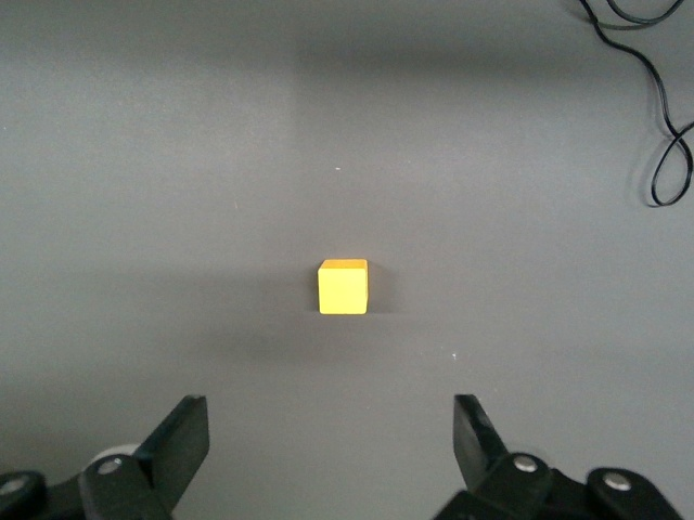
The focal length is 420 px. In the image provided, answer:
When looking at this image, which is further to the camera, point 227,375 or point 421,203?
point 227,375

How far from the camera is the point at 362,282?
1.440 feet

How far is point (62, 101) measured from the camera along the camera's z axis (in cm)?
46.8

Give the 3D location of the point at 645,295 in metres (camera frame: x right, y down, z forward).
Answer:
(0.335, 0.038, 0.470)

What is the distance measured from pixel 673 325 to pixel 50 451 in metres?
0.805

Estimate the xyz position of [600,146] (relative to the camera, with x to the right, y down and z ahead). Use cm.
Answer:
(26.6, -12.2, 44.2)

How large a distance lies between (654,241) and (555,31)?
0.248 metres

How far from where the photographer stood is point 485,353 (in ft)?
1.632

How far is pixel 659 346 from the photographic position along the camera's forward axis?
1.580 feet

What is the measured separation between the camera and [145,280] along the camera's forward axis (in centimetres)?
50.6

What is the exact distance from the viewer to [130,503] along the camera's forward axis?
8.8cm

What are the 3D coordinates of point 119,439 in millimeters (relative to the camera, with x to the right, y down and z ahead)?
(-307, 237, 555)

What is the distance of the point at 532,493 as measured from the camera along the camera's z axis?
9.4cm

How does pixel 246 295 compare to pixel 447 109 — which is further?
pixel 246 295

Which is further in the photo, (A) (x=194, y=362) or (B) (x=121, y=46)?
(A) (x=194, y=362)

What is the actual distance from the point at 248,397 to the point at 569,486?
47.7 centimetres

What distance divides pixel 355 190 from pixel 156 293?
271mm

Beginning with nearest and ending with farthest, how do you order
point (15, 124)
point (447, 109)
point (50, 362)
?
point (447, 109) → point (15, 124) → point (50, 362)

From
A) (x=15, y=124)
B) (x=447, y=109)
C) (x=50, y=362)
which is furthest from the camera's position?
(x=50, y=362)

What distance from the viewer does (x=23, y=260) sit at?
51.1cm

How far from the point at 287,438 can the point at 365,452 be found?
102mm

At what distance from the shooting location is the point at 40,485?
101 mm

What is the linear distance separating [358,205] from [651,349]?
37.9 centimetres
